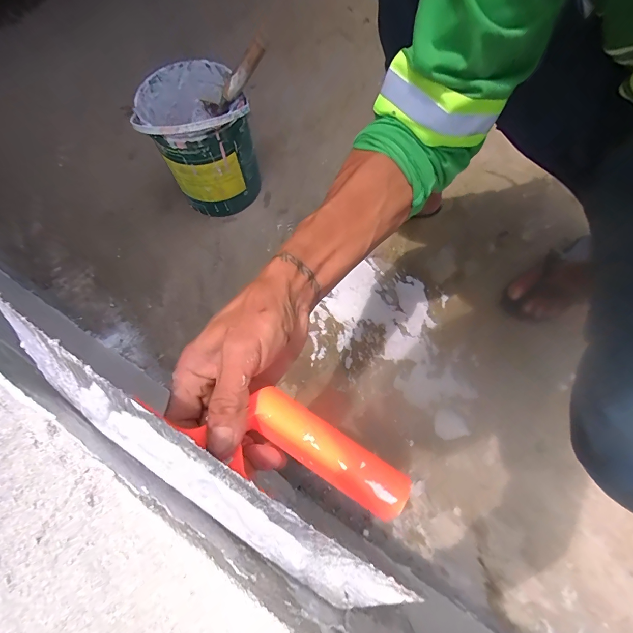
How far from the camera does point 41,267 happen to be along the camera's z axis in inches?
25.67

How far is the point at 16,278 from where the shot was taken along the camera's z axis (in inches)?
25.05

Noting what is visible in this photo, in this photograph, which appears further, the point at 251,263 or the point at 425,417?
the point at 251,263

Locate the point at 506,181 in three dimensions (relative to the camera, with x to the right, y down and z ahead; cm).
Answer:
(40.7, -28.8, 74.1)

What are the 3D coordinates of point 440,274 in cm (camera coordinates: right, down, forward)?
(23.9, -8.2, 66.5)

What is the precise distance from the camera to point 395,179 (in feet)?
1.030

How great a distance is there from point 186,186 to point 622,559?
34.96 inches

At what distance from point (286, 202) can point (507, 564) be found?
0.715 metres

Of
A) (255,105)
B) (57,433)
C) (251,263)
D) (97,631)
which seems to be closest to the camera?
(97,631)

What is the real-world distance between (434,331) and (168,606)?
536mm

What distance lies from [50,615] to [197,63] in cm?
72.1

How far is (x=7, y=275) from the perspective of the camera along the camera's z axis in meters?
0.644

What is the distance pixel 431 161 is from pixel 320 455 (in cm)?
28.1

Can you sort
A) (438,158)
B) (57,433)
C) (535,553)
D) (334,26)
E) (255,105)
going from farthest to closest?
(334,26) → (255,105) → (535,553) → (438,158) → (57,433)

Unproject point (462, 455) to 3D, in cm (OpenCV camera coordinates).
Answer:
(22.9, 21.8, 54.0)

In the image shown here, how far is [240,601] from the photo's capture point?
0.176m

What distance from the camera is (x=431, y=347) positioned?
0.599 metres

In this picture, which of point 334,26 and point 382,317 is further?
point 334,26

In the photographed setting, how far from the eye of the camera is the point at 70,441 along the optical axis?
0.209 metres

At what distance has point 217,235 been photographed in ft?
2.283

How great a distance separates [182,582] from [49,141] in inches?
56.98

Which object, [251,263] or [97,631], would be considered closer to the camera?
[97,631]

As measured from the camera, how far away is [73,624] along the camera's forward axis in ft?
0.576
